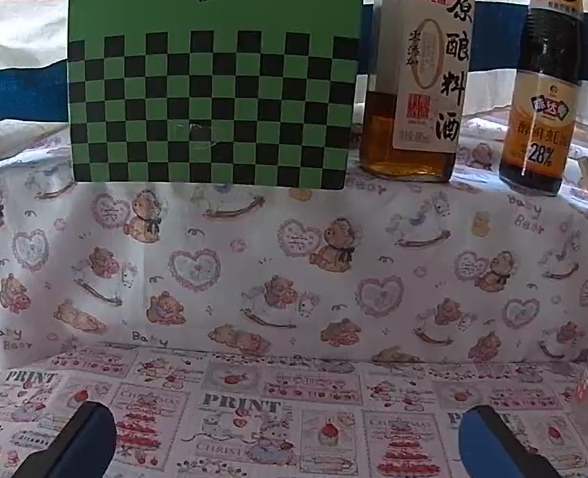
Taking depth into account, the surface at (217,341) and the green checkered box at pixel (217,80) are 7.5 inches apart.
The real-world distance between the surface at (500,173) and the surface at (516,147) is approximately 1.3 inches.
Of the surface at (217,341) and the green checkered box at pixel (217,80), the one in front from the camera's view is the green checkered box at pixel (217,80).
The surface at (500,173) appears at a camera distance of 13.7 inches.
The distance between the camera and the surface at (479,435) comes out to 3.6 inches.
